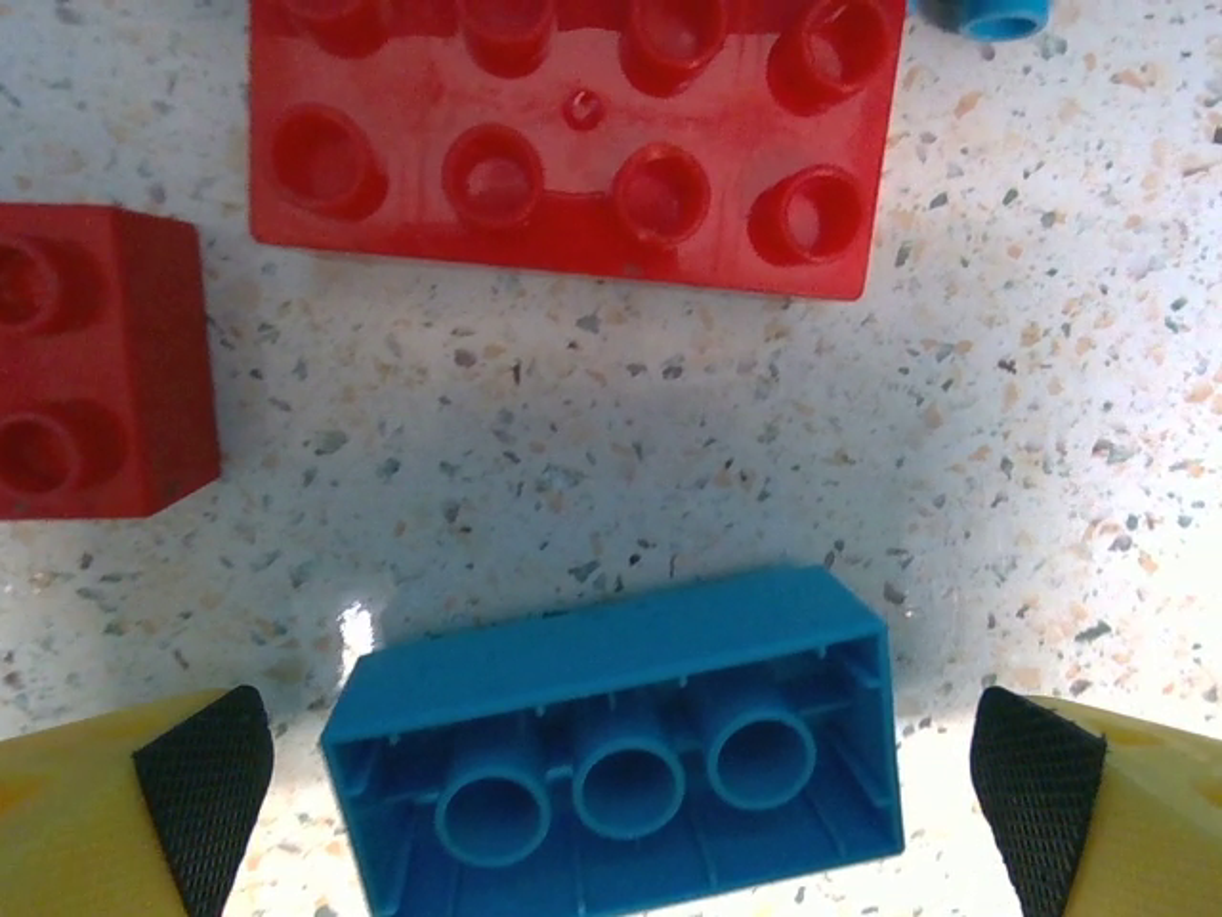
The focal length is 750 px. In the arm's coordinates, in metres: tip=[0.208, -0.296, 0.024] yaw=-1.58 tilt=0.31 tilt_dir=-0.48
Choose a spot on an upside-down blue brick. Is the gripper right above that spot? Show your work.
Upside-down blue brick: pixel (611, 755)
Going straight down, the gripper lands at: (621, 730)
Gap right in the picture ~ -0.001 m
Gap up in the picture ~ -0.002 m
Picture right, in the arm's axes = (cos(yaw), sin(yaw)) = (cos(-1.58), sin(-1.58)) = (-0.009, -1.000)
Picture up, in the arm's axes = (-sin(yaw), cos(yaw)) = (1.000, -0.009)
Move = gap right * picture right + gap up * picture up = -0.001 * (-0.009, -1.000) + (-0.002) * (1.000, -0.009) = (-0.002, 0.001) m
Goal = tip + move = (0.208, -0.296) + (-0.002, 0.001) = (0.206, -0.295) m
Distance to move = sqrt((-0.002)**2 + 0.001**2) = 0.002 m
Lined up (within 0.02 m)? 0.002 < 0.02, so yes
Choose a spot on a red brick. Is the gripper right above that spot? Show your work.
Red brick: pixel (575, 134)
Going straight down, the gripper lands at: (621, 730)
Gap right in the picture ~ -0.006 m
Gap up in the picture ~ 0.069 m
Picture right, in the arm's axes = (cos(yaw), sin(yaw)) = (cos(-1.58), sin(-1.58)) = (-0.009, -1.000)
Picture up, in the arm's axes = (-sin(yaw), cos(yaw)) = (1.000, -0.009)
Move = gap right * picture right + gap up * picture up = -0.006 * (-0.009, -1.000) + 0.069 * (1.000, -0.009) = (0.069, 0.005) m
Goal = tip + move = (0.208, -0.296) + (0.069, 0.005) = (0.277, -0.291) m
Distance to move = sqrt(0.069**2 + 0.005**2) = 0.069 m
Lined up (within 0.02 m)? 0.069 >= 0.02, so no
